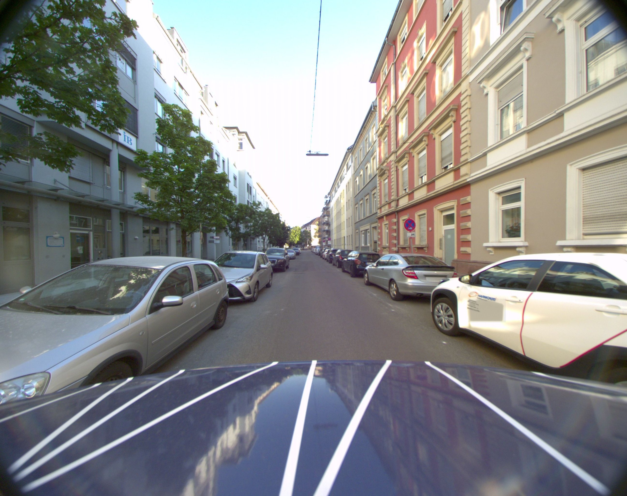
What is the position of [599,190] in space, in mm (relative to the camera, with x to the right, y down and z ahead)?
(6802, -1424, 5264)

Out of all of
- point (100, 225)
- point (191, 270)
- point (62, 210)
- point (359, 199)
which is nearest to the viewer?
point (191, 270)

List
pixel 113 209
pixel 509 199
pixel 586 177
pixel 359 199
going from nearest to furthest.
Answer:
pixel 586 177, pixel 509 199, pixel 113 209, pixel 359 199

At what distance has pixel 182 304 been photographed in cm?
323

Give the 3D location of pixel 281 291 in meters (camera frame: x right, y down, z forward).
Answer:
(-1.35, 1.65, 8.89)

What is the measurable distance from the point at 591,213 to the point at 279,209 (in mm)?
75151

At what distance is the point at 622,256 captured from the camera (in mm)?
4790

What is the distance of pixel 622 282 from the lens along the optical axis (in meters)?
1.85

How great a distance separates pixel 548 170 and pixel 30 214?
17041 millimetres

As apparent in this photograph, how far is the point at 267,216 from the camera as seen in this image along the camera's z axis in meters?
29.4

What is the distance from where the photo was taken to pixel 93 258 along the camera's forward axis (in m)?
10.4

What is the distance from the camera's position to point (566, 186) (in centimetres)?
576

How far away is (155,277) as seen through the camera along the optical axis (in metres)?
3.00

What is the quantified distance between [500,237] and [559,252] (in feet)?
6.77

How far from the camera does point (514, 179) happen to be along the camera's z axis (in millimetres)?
7178

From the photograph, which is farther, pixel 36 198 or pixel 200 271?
pixel 36 198

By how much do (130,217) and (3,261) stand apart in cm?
550

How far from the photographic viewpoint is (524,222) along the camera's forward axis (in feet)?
22.6

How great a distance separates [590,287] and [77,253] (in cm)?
1771

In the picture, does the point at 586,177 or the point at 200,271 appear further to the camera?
the point at 586,177

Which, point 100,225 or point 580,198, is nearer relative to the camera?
point 580,198

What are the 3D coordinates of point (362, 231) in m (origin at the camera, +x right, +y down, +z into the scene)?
(5.93, -2.31, 27.57)

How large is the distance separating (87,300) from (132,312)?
1.65 ft
